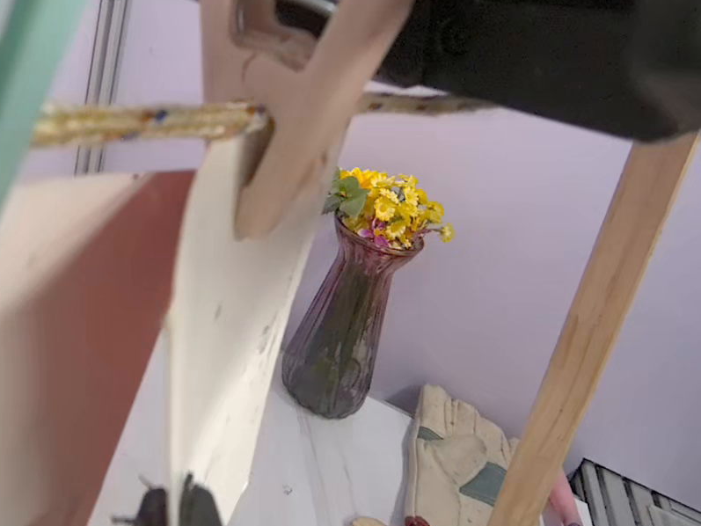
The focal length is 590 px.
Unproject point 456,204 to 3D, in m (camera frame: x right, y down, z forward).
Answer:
(0.114, -0.069, 0.763)

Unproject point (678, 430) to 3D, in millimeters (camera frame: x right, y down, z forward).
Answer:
(349, 168, 827)

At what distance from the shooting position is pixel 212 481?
116 millimetres

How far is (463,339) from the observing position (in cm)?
82.8

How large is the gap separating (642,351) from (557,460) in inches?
14.00

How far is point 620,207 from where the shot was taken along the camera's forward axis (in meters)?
0.42

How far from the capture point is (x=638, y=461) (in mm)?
851

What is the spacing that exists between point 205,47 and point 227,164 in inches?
0.77

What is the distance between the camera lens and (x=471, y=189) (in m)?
0.75

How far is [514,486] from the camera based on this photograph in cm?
50.7

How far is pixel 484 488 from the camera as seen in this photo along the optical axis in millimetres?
724

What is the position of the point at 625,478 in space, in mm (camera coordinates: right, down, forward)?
(307, 232, 862)

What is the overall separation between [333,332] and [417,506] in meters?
0.18

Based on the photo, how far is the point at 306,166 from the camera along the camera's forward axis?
0.267 feet

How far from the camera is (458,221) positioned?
0.77 m
